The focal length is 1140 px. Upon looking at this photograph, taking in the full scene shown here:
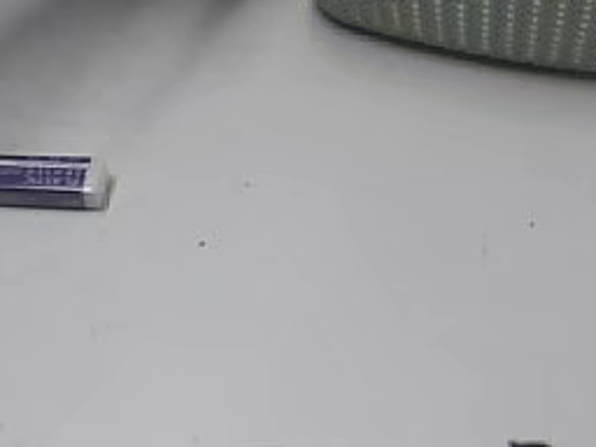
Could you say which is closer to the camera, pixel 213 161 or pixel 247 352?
pixel 247 352

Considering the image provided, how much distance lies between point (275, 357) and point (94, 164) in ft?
0.389

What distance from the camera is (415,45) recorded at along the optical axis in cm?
53.0

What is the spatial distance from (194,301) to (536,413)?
0.135 meters

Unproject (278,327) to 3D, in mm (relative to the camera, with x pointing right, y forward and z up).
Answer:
(-7, 423, -38)

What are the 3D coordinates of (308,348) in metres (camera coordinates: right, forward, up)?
(0.004, 0.415, -0.045)

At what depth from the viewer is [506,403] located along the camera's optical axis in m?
0.392

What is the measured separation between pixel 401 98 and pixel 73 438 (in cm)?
20.8

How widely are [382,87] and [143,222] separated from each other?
125 millimetres

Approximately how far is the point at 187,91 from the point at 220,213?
0.076m

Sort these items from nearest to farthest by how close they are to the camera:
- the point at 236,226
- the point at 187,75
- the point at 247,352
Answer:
the point at 247,352
the point at 236,226
the point at 187,75

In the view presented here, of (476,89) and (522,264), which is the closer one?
(522,264)

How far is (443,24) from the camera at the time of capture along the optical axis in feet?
1.667

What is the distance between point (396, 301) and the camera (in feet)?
1.402

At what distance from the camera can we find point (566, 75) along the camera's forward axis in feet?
1.671

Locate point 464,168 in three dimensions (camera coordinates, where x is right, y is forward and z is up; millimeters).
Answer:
(69, 473, 23)

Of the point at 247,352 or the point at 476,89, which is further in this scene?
the point at 476,89

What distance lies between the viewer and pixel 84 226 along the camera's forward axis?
1.526ft

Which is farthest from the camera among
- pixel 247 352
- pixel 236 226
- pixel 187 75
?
pixel 187 75

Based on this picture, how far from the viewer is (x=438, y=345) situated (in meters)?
0.411

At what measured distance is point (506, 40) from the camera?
502 millimetres

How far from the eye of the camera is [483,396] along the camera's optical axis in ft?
1.293

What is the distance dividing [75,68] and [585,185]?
0.233 meters
